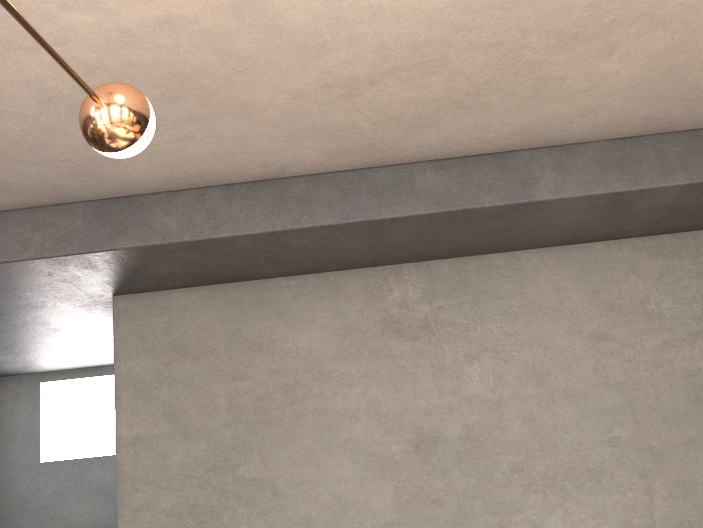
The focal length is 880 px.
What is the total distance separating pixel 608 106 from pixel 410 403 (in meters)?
1.93

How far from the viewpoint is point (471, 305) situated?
17.1 feet

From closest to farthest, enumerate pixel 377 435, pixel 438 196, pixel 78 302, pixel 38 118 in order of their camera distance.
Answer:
pixel 38 118
pixel 438 196
pixel 377 435
pixel 78 302

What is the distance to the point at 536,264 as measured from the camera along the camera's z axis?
207 inches

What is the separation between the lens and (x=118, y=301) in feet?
17.7

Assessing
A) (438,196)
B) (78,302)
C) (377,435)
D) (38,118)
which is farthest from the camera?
(78,302)

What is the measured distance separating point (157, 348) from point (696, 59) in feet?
10.8

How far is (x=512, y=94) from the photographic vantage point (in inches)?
163

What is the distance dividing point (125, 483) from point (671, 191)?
11.2ft

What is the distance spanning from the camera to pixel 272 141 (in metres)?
4.36

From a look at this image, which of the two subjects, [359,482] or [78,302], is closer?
[359,482]

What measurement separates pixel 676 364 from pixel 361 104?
240 centimetres

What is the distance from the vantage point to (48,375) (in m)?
7.00

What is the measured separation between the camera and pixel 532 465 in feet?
16.0

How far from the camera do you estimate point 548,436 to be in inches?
194

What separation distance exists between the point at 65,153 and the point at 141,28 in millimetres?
1098

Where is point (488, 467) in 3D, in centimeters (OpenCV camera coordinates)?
(77, 114, 489)

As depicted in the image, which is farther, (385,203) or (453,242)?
(453,242)

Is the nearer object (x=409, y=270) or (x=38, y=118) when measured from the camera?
(x=38, y=118)

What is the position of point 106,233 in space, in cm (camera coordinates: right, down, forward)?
(-130, -16, 472)

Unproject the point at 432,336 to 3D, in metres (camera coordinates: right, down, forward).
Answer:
(0.48, 0.43, 5.16)

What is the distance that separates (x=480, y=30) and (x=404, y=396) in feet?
7.30

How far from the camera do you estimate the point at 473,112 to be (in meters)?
4.27
